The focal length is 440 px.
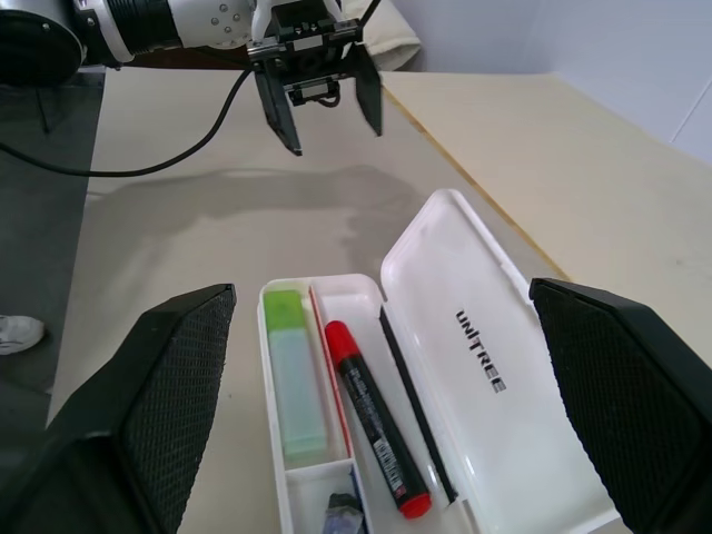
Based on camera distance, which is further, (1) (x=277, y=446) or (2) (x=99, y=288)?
(2) (x=99, y=288)

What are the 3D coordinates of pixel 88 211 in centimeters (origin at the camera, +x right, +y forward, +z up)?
(-22.0, 36.6, 4.6)

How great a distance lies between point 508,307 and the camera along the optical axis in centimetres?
22.2

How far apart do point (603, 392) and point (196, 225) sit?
348 millimetres

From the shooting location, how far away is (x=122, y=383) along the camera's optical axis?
61 millimetres

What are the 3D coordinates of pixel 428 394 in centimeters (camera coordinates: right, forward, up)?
(4.8, 26.4, -7.7)

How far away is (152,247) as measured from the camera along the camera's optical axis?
345 mm

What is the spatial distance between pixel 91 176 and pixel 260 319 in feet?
0.781

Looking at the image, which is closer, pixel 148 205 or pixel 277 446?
pixel 277 446

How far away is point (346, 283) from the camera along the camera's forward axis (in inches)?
12.83

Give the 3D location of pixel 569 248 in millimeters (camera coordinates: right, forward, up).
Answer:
(208, 413, 17)

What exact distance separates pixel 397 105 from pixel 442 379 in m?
0.465

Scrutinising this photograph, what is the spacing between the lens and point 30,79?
29.2cm

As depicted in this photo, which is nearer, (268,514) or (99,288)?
(268,514)

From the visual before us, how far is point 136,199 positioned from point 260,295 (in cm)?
16.9

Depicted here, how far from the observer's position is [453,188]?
46.9 cm

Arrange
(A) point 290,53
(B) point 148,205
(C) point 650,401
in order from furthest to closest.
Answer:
1. (B) point 148,205
2. (A) point 290,53
3. (C) point 650,401

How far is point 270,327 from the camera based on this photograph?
0.299 m

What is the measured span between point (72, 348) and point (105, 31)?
21.7 centimetres

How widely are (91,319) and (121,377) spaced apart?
0.267 m

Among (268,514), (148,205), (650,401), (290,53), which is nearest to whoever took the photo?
(650,401)

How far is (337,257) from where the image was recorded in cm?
36.4

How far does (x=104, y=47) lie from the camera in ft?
1.012
